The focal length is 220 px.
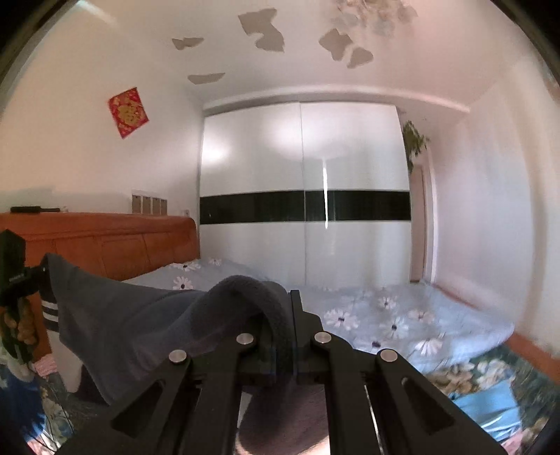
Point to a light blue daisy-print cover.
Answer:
(385, 315)

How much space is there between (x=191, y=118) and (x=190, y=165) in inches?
20.51

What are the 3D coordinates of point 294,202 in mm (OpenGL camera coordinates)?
(138, 343, -1906)

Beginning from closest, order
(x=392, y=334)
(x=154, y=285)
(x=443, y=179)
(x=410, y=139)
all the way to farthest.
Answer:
(x=392, y=334) < (x=154, y=285) < (x=410, y=139) < (x=443, y=179)

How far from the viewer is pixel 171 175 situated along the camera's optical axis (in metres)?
1.652

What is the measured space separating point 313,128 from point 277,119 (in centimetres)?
37.1

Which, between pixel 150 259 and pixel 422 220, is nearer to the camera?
pixel 150 259

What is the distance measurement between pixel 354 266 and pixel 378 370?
1.898m

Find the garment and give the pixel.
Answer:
(140,322)

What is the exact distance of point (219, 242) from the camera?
205.7 cm

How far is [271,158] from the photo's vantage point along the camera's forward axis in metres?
1.911

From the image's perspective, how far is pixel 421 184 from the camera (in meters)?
2.932

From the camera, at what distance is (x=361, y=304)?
3.928 feet

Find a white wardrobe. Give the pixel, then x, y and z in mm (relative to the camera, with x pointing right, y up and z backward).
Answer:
[305, 196], at (234, 391, -1884)

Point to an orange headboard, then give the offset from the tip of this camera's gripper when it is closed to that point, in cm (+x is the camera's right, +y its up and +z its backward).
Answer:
(105, 245), offset (-91.3, 1.0, -73.3)

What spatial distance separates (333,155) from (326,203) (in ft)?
1.482

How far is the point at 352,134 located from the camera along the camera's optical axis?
5.756 ft

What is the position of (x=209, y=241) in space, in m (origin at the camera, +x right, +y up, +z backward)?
(-0.692, -0.008, -2.079)

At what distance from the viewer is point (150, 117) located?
1.290m

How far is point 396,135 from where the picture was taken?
1672 mm

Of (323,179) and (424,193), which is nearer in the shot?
(323,179)
